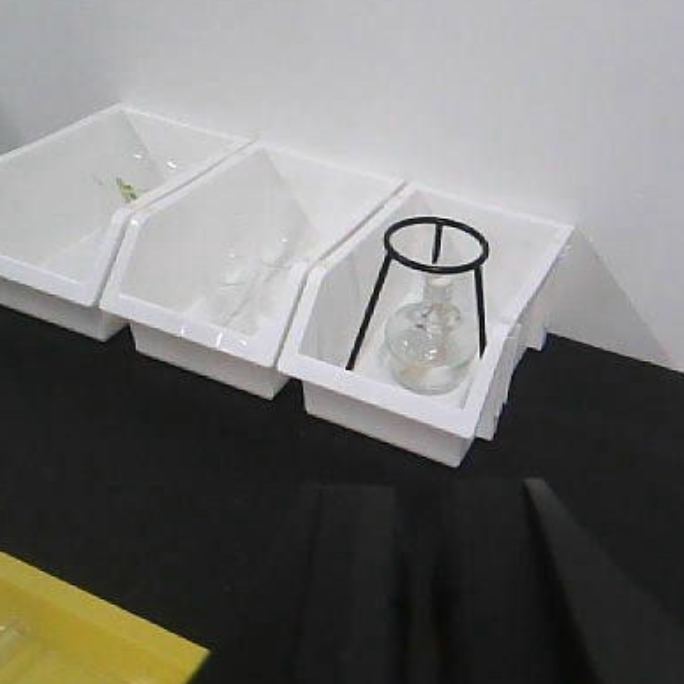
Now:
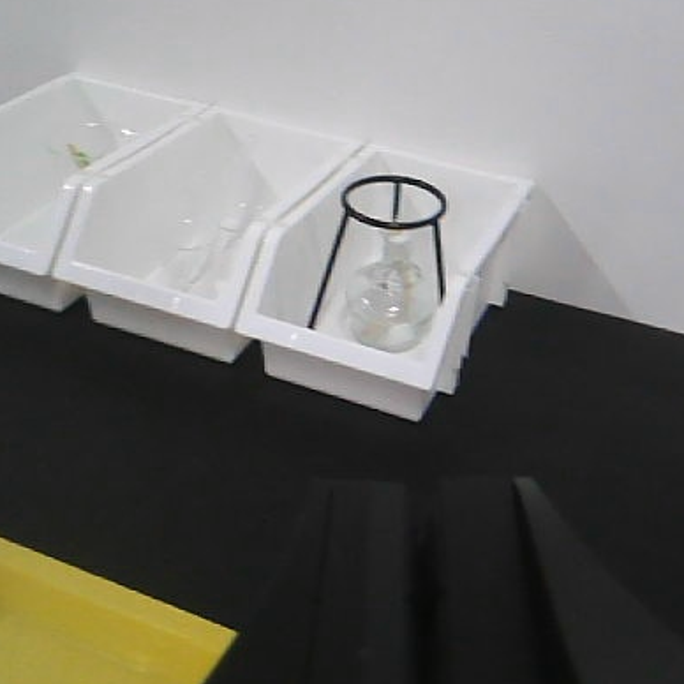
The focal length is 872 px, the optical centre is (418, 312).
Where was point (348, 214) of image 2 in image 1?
[390, 256]
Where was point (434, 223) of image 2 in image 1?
[476, 267]
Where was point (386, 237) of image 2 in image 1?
[427, 279]
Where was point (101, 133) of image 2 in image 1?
[146, 165]
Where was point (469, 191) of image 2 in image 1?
[511, 234]
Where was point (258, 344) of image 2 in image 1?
[299, 383]
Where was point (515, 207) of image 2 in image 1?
[558, 253]
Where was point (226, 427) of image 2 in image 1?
[264, 466]
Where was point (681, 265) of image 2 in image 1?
out of view
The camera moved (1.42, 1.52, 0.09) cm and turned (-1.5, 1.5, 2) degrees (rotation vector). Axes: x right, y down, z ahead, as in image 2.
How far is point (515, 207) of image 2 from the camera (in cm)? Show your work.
Same point in image 1: (558, 253)
Lens distortion: small
With the camera's turn undone = (558, 253) rotated by (1.5, -1.5, -2) degrees = (532, 226)
Parallax in y = 226 - 207 = 19 px
Pixels from centre = 226 - 312 = -86 px
Depth = (focal length · move down - pixels from centre · move ahead) / parallax = (872 · 1.52 - (-86) · 0.09) / 19 = (1325.44 - (-7.74)) / 19 = 1333.18 / 19 = 70.2 cm
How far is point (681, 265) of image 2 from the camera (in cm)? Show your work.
Same point in image 1: out of view, so can't triangulate
Depth ≈ 73.8 cm
